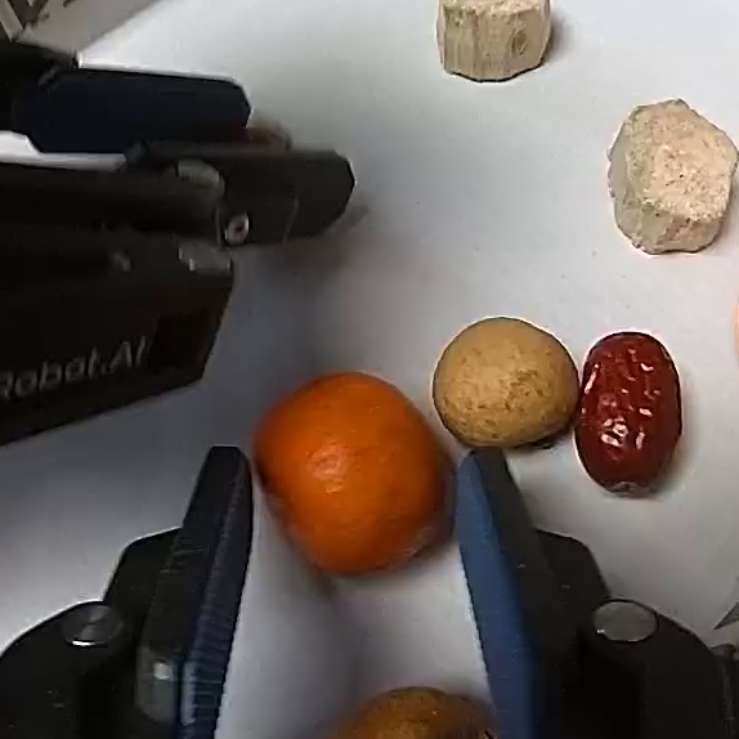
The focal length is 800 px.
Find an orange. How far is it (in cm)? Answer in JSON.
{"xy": [350, 473], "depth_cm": 11.6}
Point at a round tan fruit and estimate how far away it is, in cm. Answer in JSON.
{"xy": [505, 385], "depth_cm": 12.7}
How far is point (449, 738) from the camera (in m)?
0.098
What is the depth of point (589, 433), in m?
0.128
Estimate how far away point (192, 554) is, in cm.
9.3
